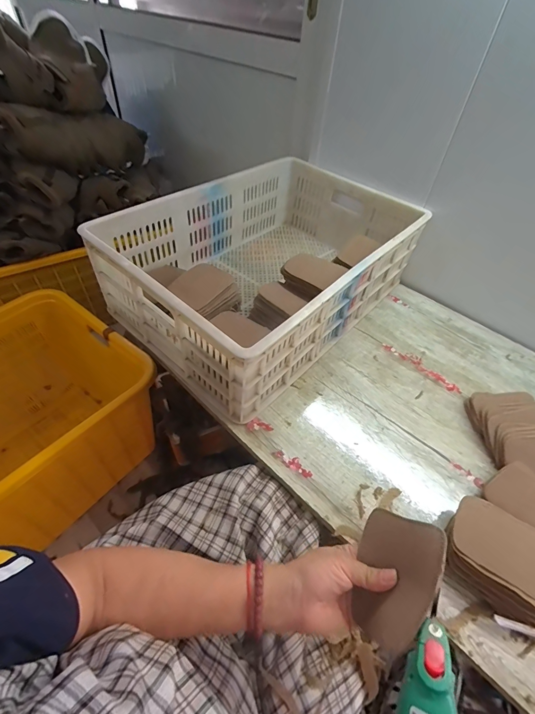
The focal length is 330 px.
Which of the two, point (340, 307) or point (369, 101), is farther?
point (369, 101)

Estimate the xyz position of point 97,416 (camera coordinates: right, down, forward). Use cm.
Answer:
(-36.3, 12.7, 71.4)

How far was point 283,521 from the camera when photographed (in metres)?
0.489

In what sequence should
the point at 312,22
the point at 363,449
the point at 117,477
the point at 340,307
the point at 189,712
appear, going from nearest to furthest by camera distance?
the point at 189,712 < the point at 363,449 < the point at 340,307 < the point at 312,22 < the point at 117,477

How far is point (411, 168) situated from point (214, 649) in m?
1.044

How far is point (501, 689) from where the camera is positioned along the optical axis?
1.222 feet

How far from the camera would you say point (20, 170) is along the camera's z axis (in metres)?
0.992

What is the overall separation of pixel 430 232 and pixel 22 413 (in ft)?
4.465

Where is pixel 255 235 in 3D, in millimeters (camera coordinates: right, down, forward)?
(-34, -360, 993)

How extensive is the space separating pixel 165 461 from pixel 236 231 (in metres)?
0.736

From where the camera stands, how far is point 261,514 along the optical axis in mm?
476

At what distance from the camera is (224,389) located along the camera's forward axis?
533 mm

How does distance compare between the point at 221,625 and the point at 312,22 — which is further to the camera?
the point at 312,22

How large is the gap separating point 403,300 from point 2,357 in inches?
47.03

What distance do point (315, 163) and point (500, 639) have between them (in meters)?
1.003

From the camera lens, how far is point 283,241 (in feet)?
3.204

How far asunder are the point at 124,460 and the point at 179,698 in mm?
812

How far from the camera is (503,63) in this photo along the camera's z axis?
58.0 cm

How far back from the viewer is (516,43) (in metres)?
0.559

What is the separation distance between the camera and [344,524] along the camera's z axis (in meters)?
0.469

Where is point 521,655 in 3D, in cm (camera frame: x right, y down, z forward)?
(29.7, 35.0, 39.2)

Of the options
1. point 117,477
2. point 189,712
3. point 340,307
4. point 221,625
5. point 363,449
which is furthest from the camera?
point 117,477

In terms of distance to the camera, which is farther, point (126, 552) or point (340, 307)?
point (340, 307)
